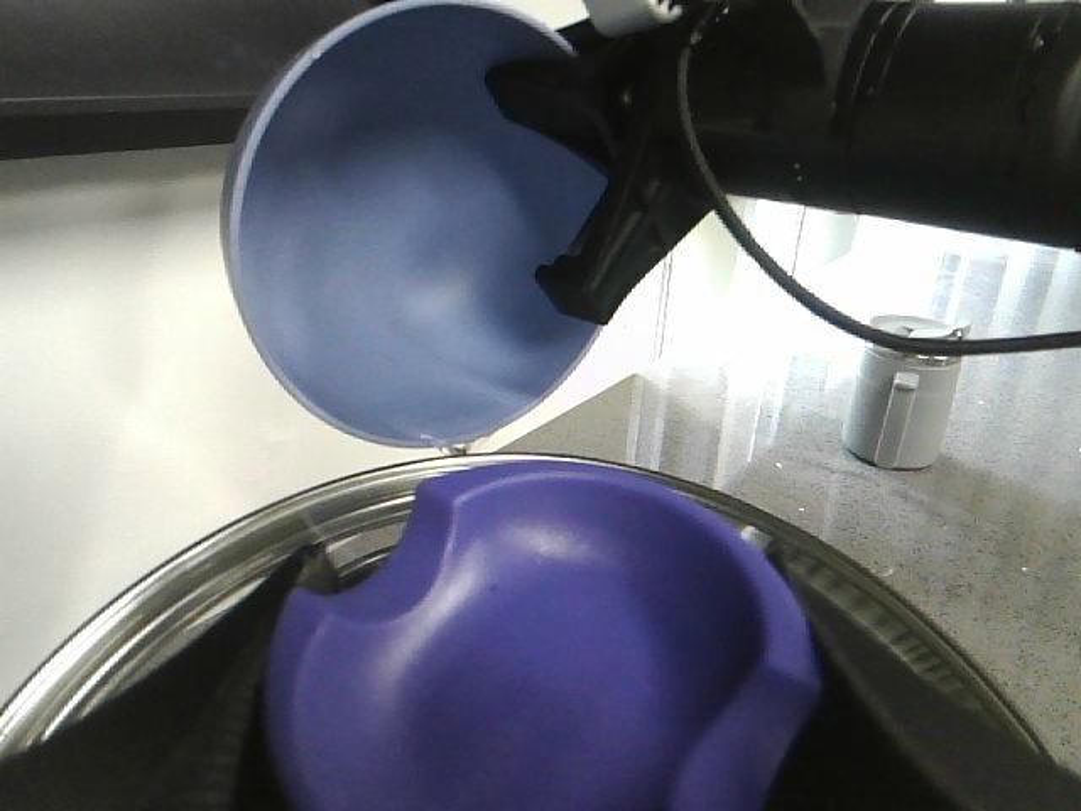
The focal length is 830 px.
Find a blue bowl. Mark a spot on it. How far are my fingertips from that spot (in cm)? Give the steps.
Where the fingertips would meet: at (538, 608), depth ≈ 11.6 cm
Blue bowl: at (571, 641), depth ≈ 9.8 cm
Ahead = object depth − fingertip depth = 9.8 − 11.6 = -1.8 cm
Right of the fingertips ≈ 0.4 cm
Down from the fingertips ≈ -0.1 cm
Straight-line distance = √(ahead² + right² + down²) = √((-1.8)² + 0.4² + (-0.1)²) = 1.8 cm
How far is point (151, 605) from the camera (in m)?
0.193
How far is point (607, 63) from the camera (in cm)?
26.1
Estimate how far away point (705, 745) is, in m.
0.086
